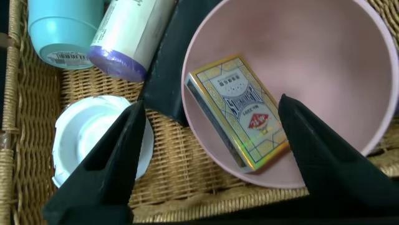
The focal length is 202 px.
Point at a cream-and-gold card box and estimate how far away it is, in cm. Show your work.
Position in the image: (242, 112)
Edge pixels: (211, 64), (272, 157)
Size in the image = sqrt((272 - 211)**2 + (157 - 64)**2) = 111 px
Actual size ~ 9.3 cm
Distance = focal length * actual size / size in the image = 202 * 9.3 / 111 = 16.9 cm
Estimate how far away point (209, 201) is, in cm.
17.6
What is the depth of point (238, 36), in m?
0.183
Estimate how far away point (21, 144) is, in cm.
19.6
